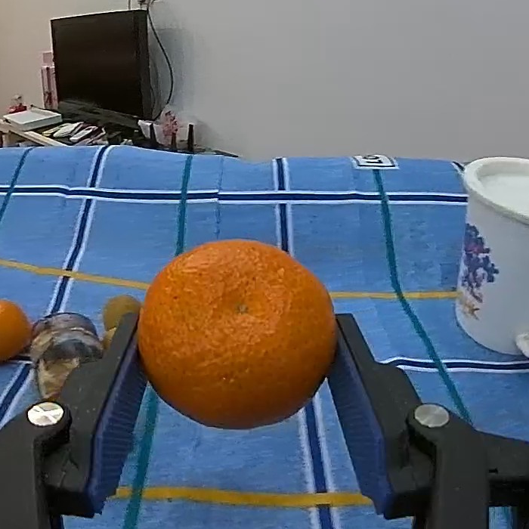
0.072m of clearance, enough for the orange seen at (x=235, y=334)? yes
